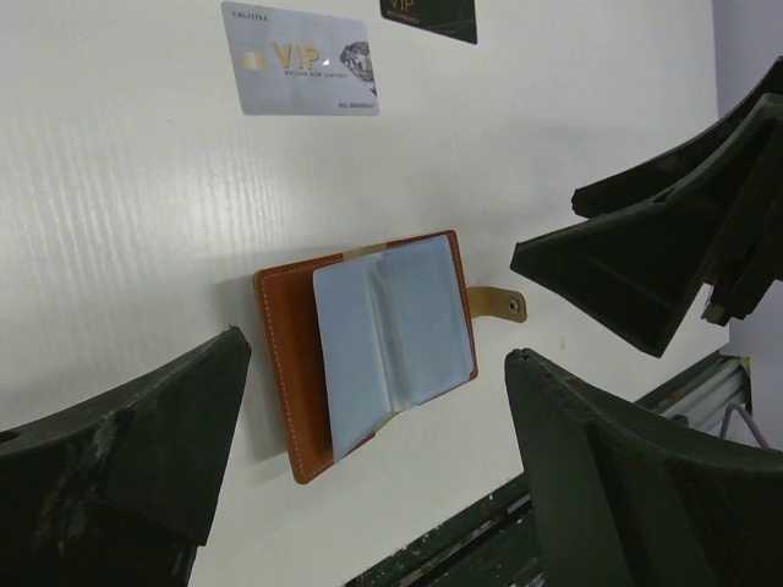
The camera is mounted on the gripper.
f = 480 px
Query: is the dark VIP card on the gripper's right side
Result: Yes.
